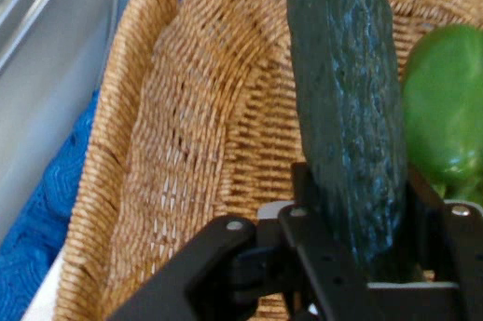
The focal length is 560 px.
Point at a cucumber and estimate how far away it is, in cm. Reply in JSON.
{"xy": [344, 60], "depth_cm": 14.5}
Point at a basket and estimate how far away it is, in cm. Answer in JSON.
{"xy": [168, 154], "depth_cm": 26.3}
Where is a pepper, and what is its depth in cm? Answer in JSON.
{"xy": [479, 116], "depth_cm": 22.1}
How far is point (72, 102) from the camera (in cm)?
58.5
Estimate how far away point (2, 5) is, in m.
0.37
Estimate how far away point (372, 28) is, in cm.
14.6
